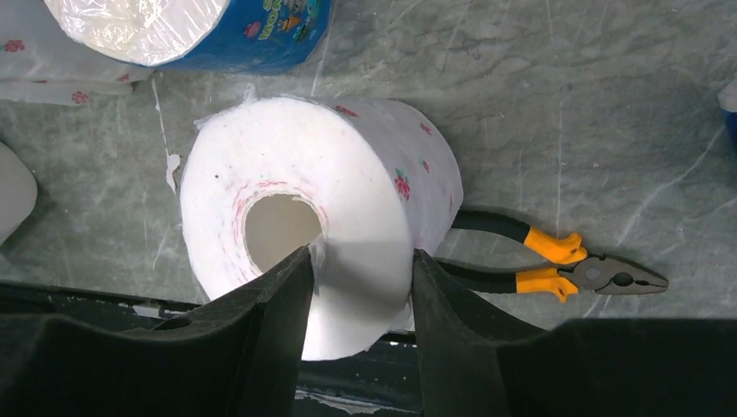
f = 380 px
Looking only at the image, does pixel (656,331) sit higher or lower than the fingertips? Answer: In the image, pixel (656,331) appears lower than the fingertips.
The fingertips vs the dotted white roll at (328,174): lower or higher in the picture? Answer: In the picture, the fingertips appear lower than the dotted white roll at (328,174).
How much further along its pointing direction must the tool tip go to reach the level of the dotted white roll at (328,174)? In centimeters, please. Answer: 1.3 cm in the pointing direction.
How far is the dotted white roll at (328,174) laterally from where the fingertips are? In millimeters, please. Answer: I'd say 11 mm to the left.
